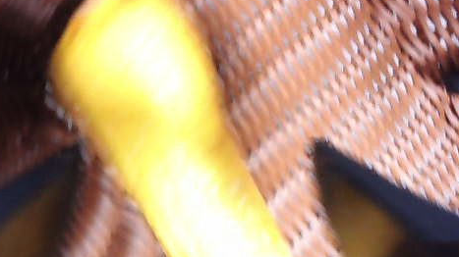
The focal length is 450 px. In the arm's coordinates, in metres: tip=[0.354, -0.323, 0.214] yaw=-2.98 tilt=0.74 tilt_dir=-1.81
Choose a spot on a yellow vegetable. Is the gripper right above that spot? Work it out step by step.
Yellow vegetable: pixel (160, 152)
Going straight down, the gripper lands at: (138, 174)
Gap right in the picture ≈ 0.010 m
Gap up in the picture ≈ 0.010 m
Picture right, in the arm's axes = (cos(yaw), sin(yaw)) = (cos(-2.98), sin(-2.98)) = (-0.987, -0.161)
Picture up, in the arm's axes = (-sin(yaw), cos(yaw)) = (0.161, -0.987)
Move = gap right × picture right + gap up × picture up = 0.010 × (-0.987, -0.161) + 0.010 × (0.161, -0.987) = (-0.008, -0.011) m
Goal = tip + move = (0.354, -0.323) + (-0.008, -0.011) = (0.346, -0.334) m
Length of the move = √((-0.008)² + (-0.011)²) = 0.014 m
Lined up (within 0.02 m)? 0.014 < 0.02, so yes
